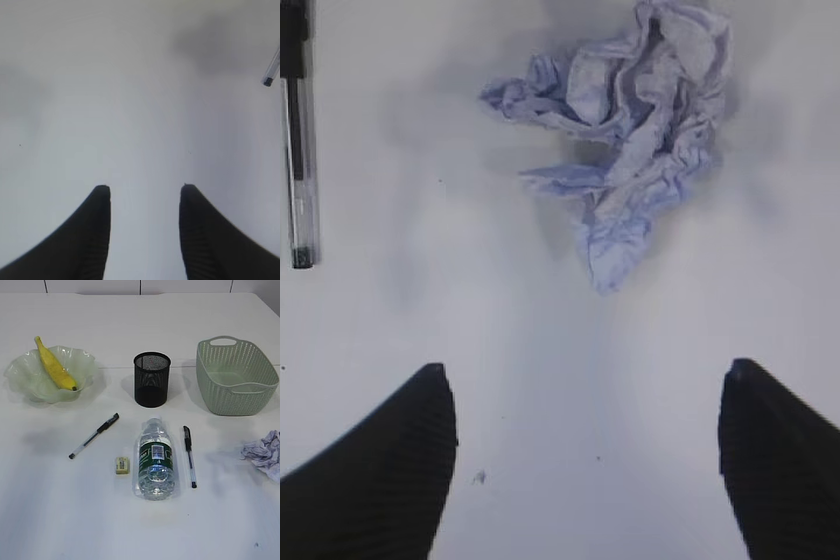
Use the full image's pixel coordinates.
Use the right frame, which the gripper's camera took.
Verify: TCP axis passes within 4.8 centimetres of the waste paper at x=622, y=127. yes
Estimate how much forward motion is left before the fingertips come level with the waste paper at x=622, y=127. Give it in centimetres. 11.0 centimetres from the fingertips.
